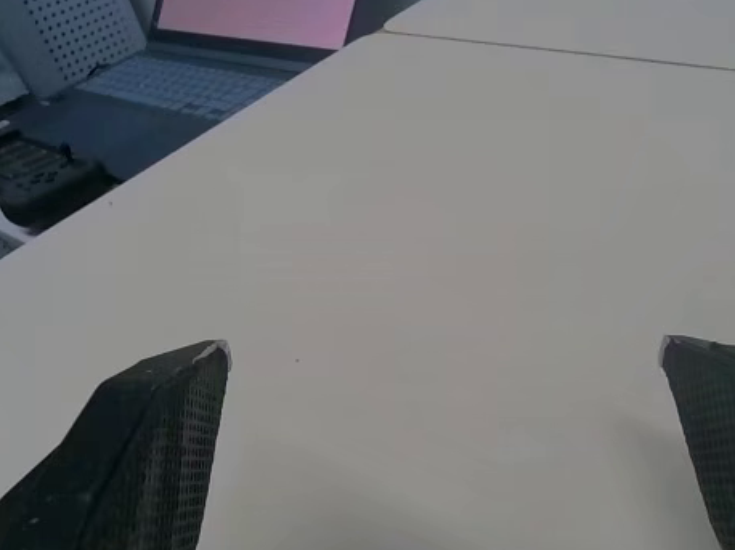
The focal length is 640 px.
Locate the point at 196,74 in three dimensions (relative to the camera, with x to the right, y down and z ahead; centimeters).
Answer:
(-22.9, -26.9, 86.5)

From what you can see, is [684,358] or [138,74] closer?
[684,358]

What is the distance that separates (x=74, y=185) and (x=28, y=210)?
5.1 cm

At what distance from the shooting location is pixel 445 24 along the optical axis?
331mm

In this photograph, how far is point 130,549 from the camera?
65 millimetres

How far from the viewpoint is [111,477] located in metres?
0.063

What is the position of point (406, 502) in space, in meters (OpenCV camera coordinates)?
(0.007, 0.042, 0.114)

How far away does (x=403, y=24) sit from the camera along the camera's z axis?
0.343m

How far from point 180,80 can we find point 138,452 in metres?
0.871

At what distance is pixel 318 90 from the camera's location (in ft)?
0.949

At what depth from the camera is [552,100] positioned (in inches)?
9.55

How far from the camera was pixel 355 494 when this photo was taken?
0.371 feet

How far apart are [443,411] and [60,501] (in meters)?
0.086

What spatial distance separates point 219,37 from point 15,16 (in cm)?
31.7

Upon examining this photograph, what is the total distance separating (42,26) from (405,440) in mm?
1022

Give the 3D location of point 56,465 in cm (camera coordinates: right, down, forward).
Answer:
(-3.2, 2.0, 6.5)

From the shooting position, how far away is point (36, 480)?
64mm

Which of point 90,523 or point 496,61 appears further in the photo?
point 496,61

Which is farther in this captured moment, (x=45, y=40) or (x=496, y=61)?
(x=45, y=40)

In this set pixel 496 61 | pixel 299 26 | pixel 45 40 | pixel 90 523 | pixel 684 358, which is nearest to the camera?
pixel 90 523

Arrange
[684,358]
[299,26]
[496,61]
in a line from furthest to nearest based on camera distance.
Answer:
[299,26] → [496,61] → [684,358]

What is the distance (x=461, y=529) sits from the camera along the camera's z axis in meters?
0.110
